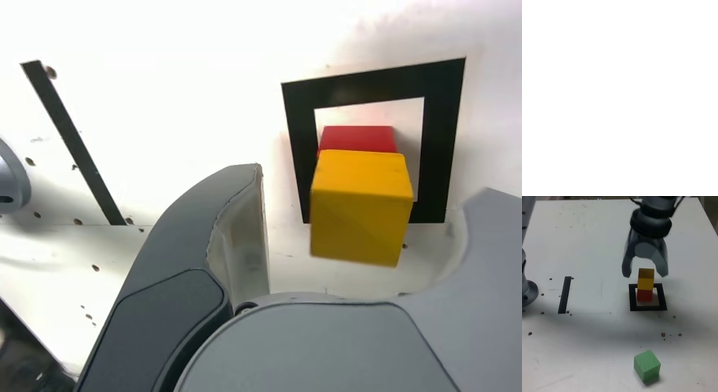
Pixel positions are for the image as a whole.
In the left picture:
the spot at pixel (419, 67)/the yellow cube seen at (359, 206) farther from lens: spot at pixel (419, 67)
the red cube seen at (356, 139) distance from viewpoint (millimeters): 180
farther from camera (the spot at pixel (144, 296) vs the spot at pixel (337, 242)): spot at pixel (337, 242)
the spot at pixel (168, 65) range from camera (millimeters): 204
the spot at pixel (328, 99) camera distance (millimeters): 191
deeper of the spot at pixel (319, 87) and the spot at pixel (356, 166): spot at pixel (319, 87)
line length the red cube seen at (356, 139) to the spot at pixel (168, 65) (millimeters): 127
